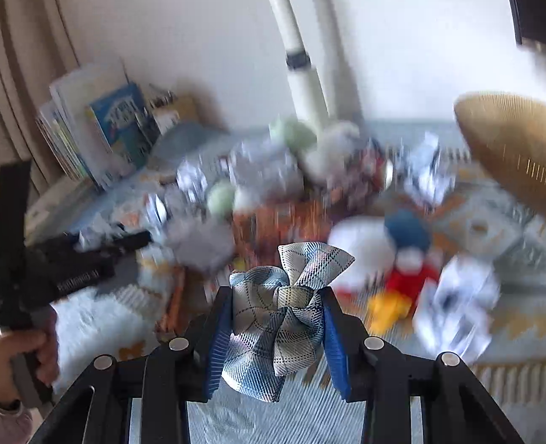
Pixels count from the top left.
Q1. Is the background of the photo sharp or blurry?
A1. Blurry

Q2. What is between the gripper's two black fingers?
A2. A patterned blue and white bundle

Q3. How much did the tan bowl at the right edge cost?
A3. The photo can't tell us what the bowl cost.

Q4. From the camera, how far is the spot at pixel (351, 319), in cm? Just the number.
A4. 8.8

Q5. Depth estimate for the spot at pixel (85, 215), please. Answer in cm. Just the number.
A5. 41.5

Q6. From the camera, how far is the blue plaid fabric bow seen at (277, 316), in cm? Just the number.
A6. 10.3

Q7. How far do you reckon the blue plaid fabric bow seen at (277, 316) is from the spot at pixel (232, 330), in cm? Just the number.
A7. 2.0

